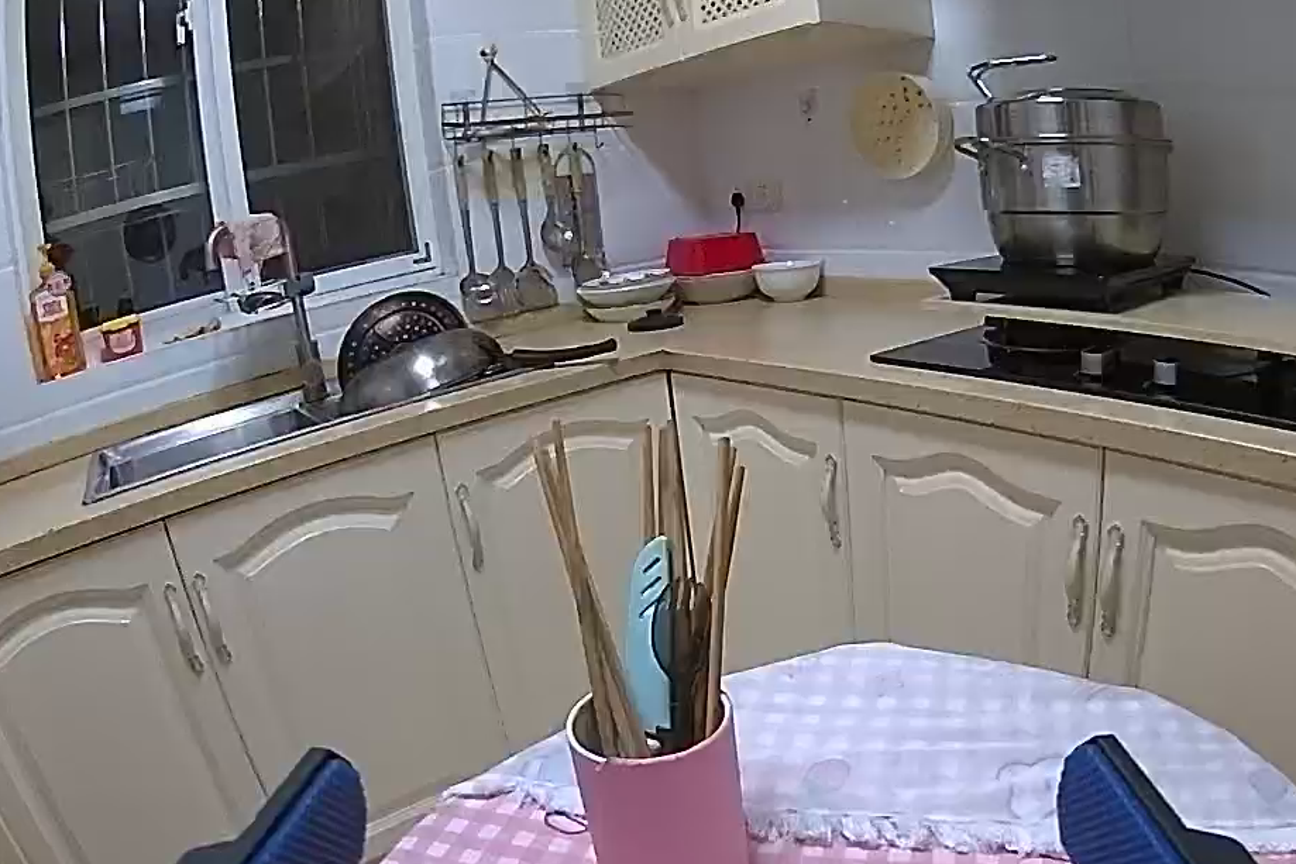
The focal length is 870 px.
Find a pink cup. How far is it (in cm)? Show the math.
Position in the image: (671, 840)
Opposite edges: (587, 818), (741, 797)
Span in pixels = sqrt((741 - 587)^2 + (818 - 797)^2) = 155 px
Actual span ≈ 7.4 cm
Distance = focal length * actual span / span in pixels = 870 * 7.4 / 155 = 41.5 cm
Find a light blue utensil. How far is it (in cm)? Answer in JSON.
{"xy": [648, 579], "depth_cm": 44.4}
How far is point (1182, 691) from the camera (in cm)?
87.0
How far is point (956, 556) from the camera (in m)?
1.097
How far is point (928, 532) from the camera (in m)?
1.123
